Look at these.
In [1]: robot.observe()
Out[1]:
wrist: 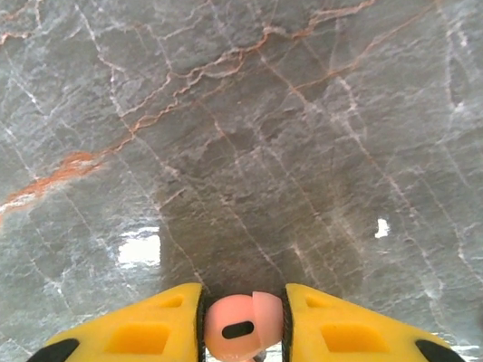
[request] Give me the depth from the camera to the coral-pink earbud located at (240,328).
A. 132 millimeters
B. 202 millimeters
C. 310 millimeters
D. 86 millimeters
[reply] D. 86 millimeters
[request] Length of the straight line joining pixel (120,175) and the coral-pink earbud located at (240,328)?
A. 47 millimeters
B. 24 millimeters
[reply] A. 47 millimeters
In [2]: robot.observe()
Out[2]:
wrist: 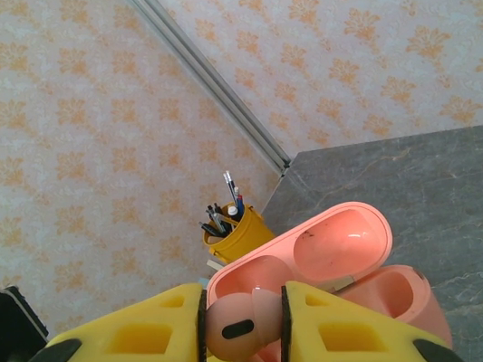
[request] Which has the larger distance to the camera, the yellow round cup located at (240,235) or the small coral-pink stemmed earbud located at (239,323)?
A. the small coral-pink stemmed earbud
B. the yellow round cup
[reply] B. the yellow round cup
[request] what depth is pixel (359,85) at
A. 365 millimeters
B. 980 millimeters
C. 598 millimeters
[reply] C. 598 millimeters
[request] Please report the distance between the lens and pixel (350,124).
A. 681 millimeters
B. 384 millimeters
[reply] A. 681 millimeters
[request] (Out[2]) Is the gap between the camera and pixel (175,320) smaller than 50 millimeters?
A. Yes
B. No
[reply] B. No
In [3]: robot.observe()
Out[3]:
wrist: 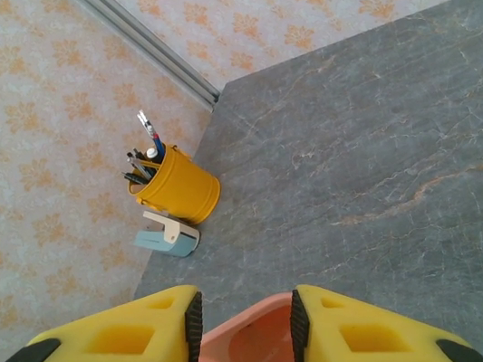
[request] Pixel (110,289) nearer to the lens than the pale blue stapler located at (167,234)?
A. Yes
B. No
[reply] B. No
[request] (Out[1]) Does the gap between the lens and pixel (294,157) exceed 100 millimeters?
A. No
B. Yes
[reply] A. No
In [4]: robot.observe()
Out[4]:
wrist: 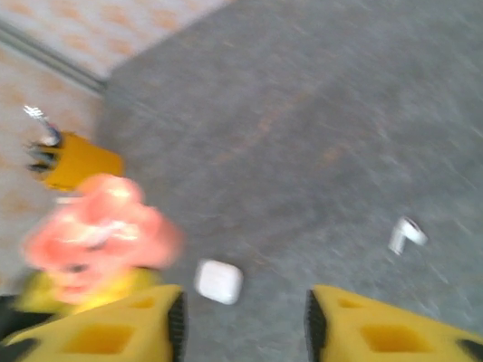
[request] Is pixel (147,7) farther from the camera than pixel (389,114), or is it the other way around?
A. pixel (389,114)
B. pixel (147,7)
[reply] B. pixel (147,7)
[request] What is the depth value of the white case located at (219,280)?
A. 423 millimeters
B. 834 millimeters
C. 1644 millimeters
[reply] A. 423 millimeters
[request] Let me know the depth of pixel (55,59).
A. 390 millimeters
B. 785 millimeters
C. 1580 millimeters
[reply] B. 785 millimeters
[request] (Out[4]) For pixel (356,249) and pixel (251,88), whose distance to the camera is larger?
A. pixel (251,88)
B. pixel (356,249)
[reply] A. pixel (251,88)
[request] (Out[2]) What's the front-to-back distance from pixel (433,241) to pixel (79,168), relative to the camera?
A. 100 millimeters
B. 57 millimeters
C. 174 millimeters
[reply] C. 174 millimeters
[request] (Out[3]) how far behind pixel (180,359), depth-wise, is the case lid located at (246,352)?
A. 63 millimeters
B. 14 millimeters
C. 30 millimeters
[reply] C. 30 millimeters
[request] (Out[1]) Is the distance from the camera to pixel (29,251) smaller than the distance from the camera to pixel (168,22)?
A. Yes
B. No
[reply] B. No
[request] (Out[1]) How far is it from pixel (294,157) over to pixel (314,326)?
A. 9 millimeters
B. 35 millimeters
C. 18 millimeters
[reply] B. 35 millimeters
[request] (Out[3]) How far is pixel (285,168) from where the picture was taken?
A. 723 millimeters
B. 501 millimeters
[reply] B. 501 millimeters
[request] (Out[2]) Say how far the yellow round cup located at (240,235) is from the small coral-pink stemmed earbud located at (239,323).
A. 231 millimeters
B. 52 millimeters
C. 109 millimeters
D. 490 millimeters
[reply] D. 490 millimeters
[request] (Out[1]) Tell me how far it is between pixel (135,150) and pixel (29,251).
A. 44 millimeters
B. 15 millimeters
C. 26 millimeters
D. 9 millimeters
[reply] A. 44 millimeters
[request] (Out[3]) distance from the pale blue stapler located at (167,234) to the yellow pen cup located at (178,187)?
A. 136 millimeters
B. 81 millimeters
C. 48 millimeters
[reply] B. 81 millimeters
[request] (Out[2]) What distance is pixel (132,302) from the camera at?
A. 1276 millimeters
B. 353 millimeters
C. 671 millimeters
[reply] C. 671 millimeters
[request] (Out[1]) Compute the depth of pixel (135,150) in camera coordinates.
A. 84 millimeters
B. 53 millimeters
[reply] A. 84 millimeters
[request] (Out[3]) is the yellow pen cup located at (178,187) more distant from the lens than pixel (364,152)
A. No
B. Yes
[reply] B. Yes
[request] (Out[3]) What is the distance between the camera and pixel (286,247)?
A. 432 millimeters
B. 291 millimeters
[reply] A. 432 millimeters
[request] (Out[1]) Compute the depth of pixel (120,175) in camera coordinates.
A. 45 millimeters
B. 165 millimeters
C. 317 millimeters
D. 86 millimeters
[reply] D. 86 millimeters
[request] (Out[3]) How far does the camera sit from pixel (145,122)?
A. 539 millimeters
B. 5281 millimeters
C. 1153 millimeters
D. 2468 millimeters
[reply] A. 539 millimeters
